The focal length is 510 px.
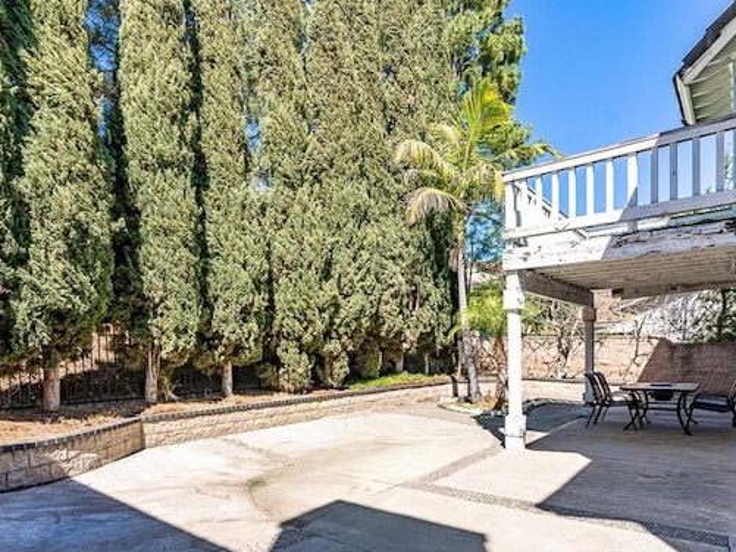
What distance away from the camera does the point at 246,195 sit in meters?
9.45

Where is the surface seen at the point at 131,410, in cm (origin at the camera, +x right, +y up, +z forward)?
(-365, -208, 753)

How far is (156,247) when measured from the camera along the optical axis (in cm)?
789

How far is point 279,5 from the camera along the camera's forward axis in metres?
10.6

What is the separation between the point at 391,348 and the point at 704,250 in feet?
25.1

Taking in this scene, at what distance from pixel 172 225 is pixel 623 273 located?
7.43 meters

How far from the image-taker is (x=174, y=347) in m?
7.94

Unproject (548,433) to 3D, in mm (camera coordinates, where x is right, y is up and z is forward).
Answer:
(2997, -2646, 8679)

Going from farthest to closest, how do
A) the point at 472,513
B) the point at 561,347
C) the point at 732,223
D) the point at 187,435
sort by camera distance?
the point at 561,347, the point at 187,435, the point at 732,223, the point at 472,513

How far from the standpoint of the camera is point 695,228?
6.25 meters

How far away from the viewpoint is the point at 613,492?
531cm

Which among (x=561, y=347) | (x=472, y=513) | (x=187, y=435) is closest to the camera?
(x=472, y=513)

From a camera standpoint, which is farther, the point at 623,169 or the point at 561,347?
the point at 561,347

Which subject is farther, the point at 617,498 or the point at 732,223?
the point at 732,223

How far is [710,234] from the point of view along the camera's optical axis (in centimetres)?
614

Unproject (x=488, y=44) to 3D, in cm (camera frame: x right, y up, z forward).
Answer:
(343, 667, 1520)

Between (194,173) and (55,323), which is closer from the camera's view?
(55,323)

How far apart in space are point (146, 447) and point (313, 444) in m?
2.51

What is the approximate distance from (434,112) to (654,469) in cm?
947

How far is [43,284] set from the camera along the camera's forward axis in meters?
6.10

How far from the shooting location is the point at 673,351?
1321 cm

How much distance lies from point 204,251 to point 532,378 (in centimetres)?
1004

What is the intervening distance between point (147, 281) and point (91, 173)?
5.97 feet
